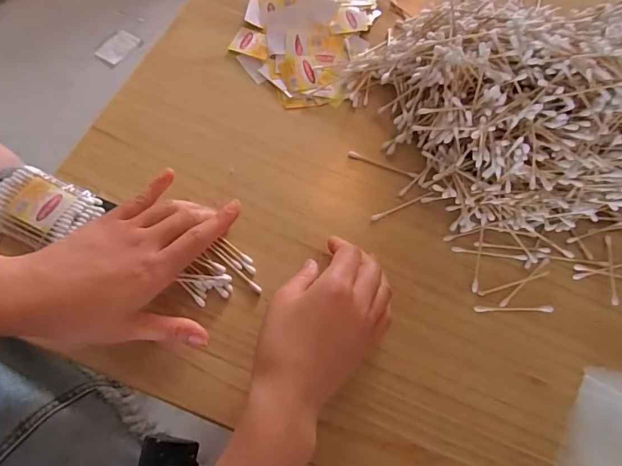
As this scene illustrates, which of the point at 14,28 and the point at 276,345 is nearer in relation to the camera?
the point at 276,345

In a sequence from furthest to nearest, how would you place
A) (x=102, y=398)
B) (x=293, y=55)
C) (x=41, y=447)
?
(x=293, y=55) → (x=102, y=398) → (x=41, y=447)

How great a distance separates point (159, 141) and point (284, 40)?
0.565 feet

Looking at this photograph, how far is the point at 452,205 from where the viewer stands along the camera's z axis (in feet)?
1.34

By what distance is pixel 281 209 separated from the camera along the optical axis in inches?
15.76

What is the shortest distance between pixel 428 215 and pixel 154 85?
29.6cm

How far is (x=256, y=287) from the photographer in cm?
36.8

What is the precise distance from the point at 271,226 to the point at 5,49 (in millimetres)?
1069

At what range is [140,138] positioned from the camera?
0.41m

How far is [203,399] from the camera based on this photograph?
13.13 inches

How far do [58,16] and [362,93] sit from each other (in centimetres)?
101.1

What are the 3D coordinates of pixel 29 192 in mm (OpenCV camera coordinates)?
(-236, -34, 376)

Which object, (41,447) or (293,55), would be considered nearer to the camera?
(41,447)

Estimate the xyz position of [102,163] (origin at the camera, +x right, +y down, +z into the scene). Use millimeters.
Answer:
(-188, -63, 403)

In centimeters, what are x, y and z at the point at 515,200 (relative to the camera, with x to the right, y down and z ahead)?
(17.9, -2.8, 38.4)

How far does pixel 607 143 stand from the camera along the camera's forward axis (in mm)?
388

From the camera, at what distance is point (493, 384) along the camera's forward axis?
0.35 metres

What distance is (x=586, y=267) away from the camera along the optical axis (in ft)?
1.30

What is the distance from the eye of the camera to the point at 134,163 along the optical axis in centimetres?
40.6

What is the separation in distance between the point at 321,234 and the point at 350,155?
89mm

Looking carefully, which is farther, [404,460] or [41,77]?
[41,77]

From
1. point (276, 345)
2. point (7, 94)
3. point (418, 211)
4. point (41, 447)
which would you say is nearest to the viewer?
point (276, 345)

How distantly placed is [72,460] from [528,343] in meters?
0.35
